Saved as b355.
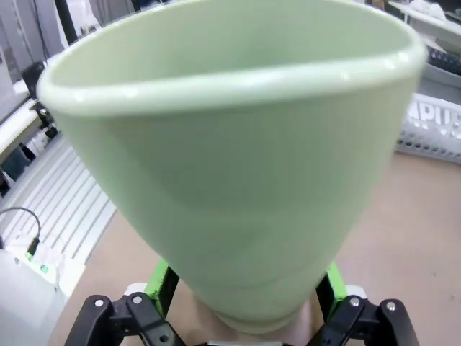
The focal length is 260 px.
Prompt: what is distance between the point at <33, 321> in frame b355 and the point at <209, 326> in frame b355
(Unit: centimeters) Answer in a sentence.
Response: It's about 26.0 cm.

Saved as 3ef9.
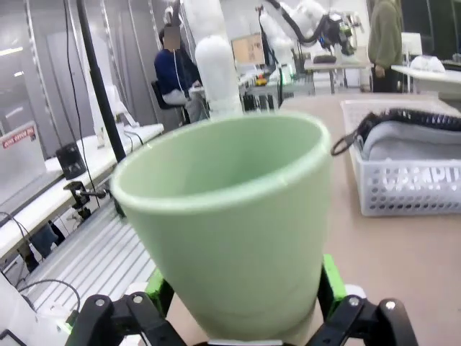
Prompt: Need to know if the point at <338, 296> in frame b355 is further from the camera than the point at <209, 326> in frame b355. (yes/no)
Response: no

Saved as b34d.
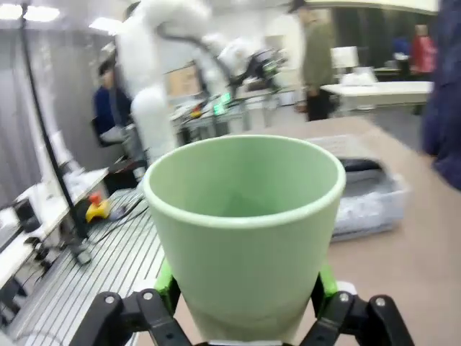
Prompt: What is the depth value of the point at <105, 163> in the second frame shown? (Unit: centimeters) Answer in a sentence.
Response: The depth is 78.6 cm.

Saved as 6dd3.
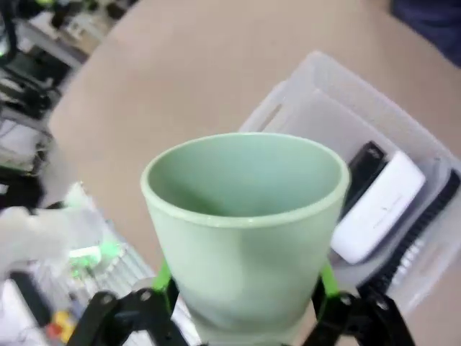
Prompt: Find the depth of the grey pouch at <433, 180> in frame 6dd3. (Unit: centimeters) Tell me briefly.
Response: Close to 22.2 cm.

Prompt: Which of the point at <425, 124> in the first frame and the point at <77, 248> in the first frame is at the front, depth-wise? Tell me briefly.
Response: Going with the point at <425, 124> in the first frame.

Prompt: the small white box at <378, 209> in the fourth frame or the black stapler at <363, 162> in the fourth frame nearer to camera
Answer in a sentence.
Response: The small white box is closer to the camera.

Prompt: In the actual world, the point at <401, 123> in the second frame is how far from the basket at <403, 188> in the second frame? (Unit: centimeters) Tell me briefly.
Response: 7.8 cm

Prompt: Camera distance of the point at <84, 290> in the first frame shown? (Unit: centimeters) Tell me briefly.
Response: Maybe 17.3 cm.

